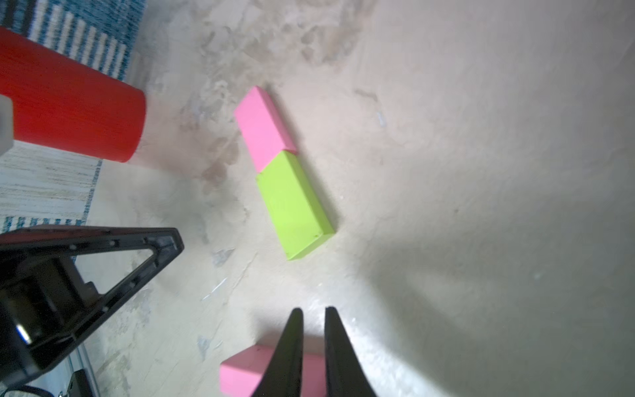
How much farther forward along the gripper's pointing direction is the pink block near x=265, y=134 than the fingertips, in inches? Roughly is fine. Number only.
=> 4
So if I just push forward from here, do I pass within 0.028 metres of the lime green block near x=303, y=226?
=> yes
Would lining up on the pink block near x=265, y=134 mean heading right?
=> no
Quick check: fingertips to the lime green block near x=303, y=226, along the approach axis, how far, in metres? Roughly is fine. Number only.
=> 0.05
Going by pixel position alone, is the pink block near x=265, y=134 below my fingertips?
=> no
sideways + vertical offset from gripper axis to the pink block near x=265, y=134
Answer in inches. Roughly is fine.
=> left: 1, up: 2
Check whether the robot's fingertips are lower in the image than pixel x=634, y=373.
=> no
